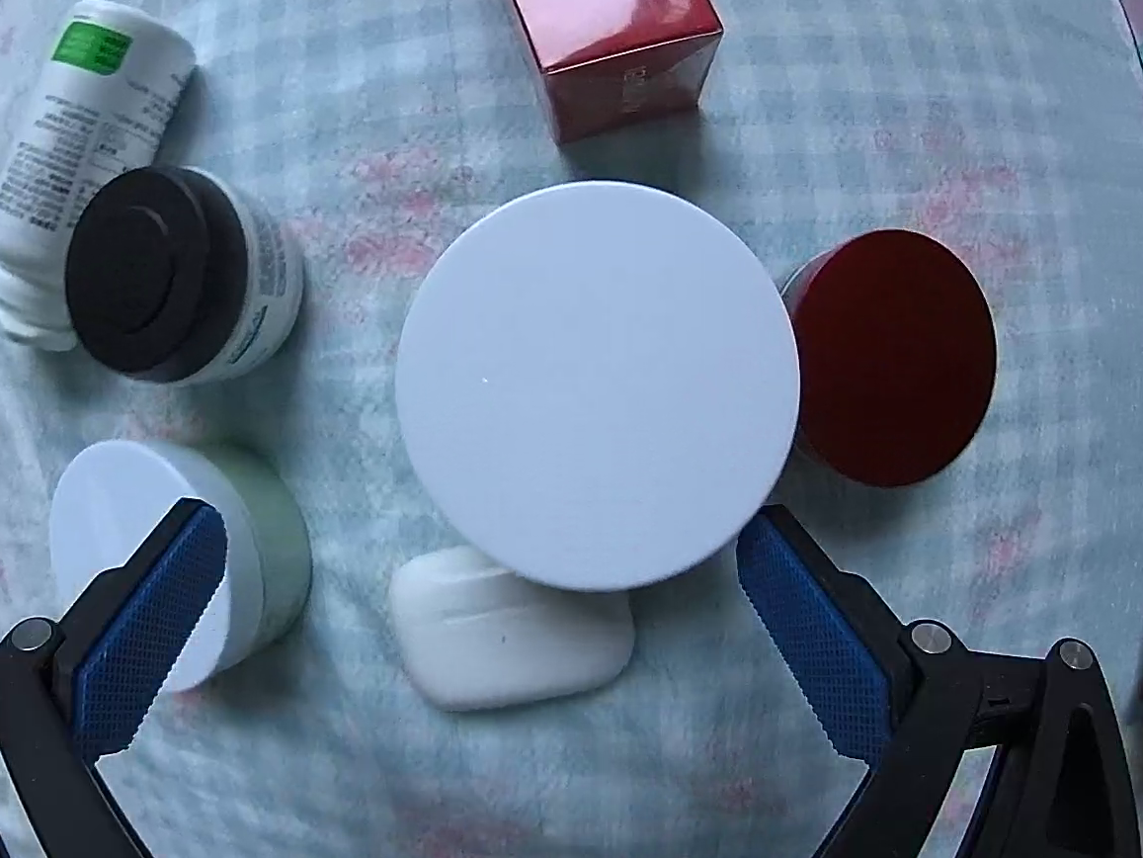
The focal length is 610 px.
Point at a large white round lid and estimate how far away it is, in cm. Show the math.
Position in the image: (595, 383)
Opposite edges: (481, 551), (714, 218)
Span in the image = sqrt((714 - 481)^2 + (551 - 218)^2) = 406 px
True span: about 6.4 cm
Distance from the camera = focal length * true span / span in the image = 610 * 6.4 / 406 = 9.6 cm
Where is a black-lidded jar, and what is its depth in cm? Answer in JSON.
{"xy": [177, 274], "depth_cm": 12.2}
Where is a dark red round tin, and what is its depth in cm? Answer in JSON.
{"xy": [893, 353], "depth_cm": 10.3}
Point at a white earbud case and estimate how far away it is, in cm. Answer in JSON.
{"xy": [508, 633], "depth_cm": 13.3}
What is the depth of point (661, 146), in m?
0.150
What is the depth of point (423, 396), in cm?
9.5
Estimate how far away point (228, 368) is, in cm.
14.3
